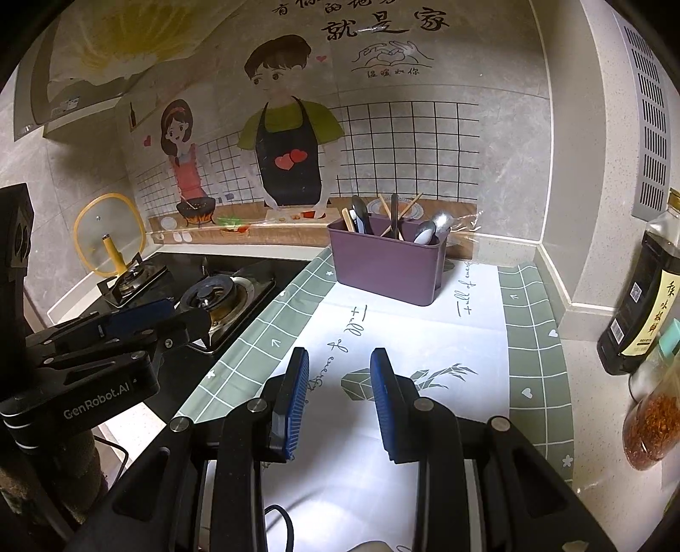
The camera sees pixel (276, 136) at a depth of 49.5 cm.
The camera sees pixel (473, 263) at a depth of 46.6 cm.
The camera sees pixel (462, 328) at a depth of 34.3 cm.
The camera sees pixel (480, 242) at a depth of 45.1 cm.
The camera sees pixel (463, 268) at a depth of 46.0 cm.
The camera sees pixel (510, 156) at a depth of 34.5 cm.
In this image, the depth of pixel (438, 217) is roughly 38.1 cm.
